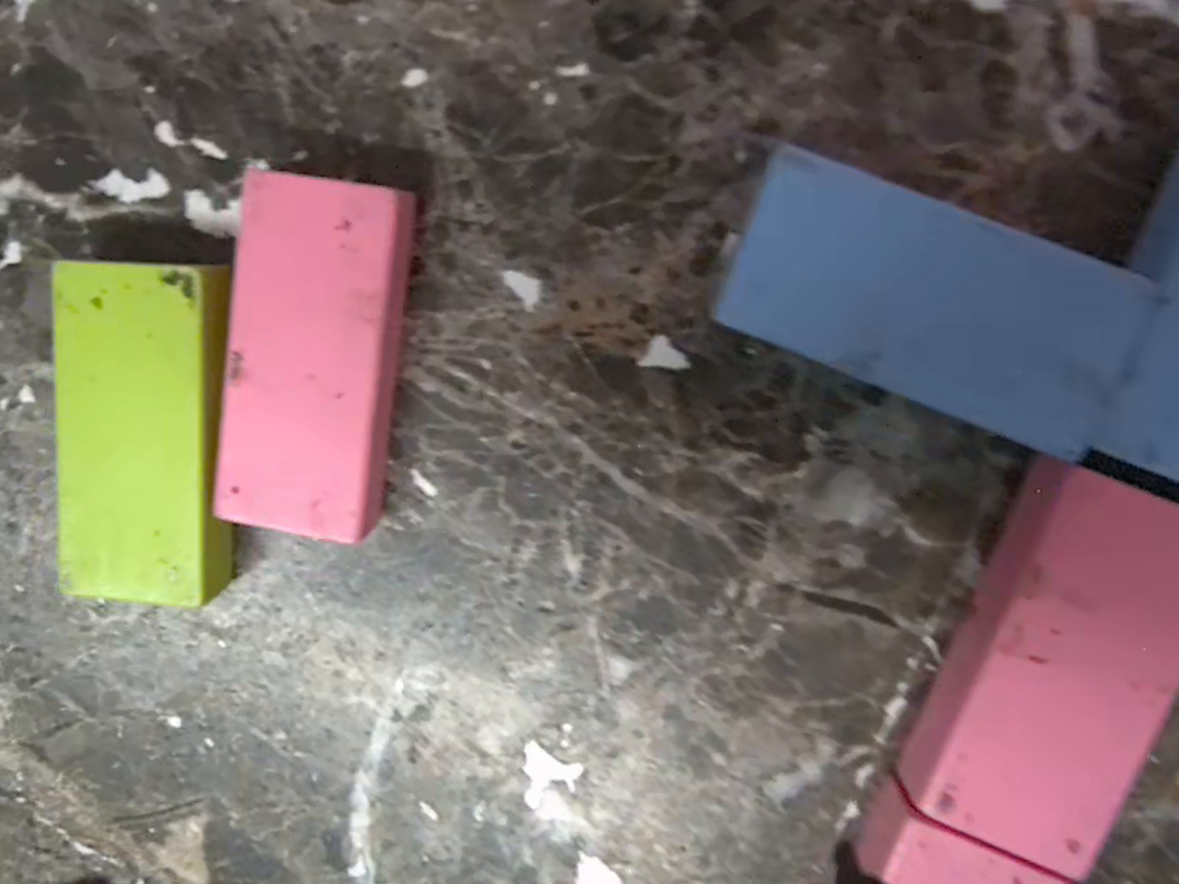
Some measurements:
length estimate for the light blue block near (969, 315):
6 cm
